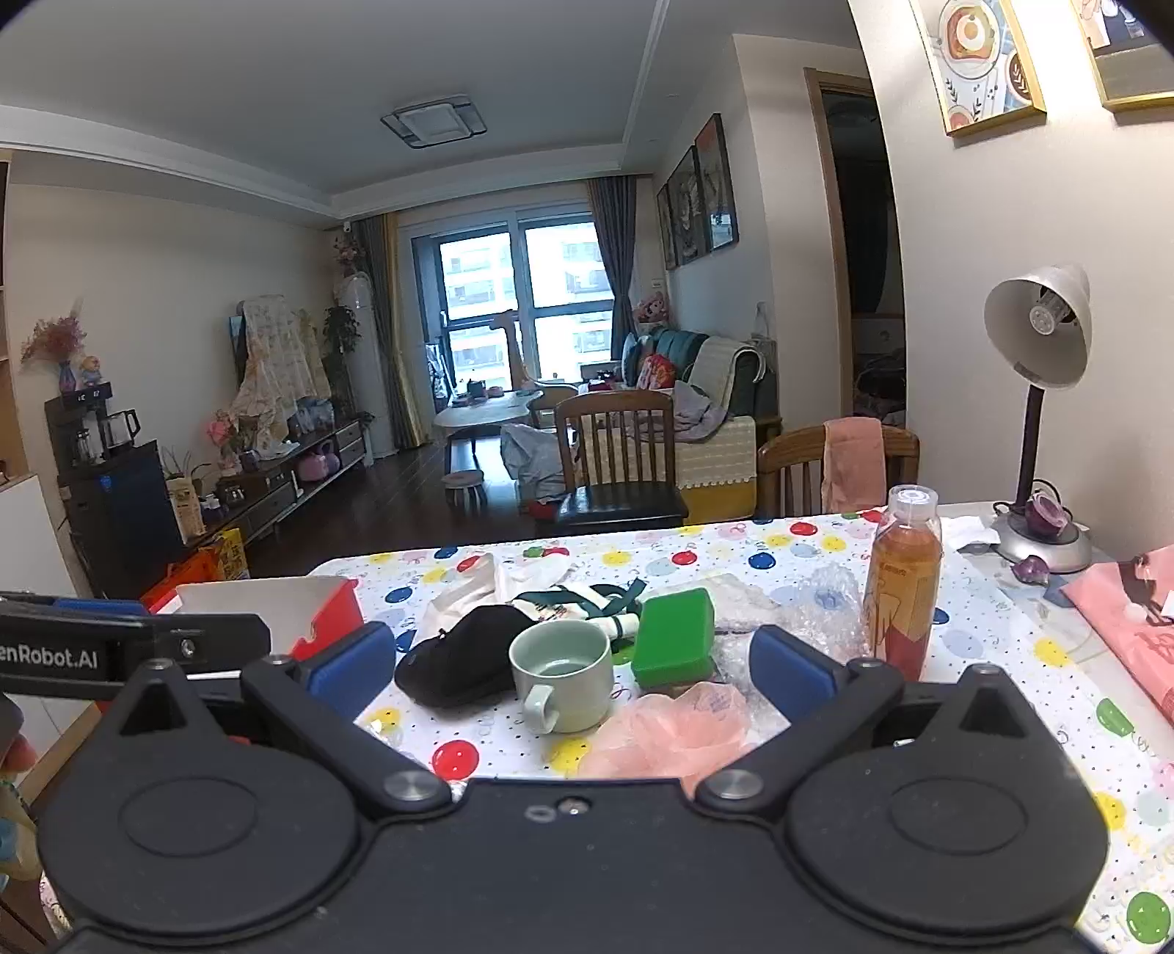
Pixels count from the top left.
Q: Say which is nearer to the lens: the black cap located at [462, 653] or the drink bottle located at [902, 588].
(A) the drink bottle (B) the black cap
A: A
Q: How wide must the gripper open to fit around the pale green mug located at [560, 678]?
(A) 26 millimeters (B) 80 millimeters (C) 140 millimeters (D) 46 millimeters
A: B
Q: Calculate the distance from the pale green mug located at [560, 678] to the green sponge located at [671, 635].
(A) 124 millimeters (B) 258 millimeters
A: A
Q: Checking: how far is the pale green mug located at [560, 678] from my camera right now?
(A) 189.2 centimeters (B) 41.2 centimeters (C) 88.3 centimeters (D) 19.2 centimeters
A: B
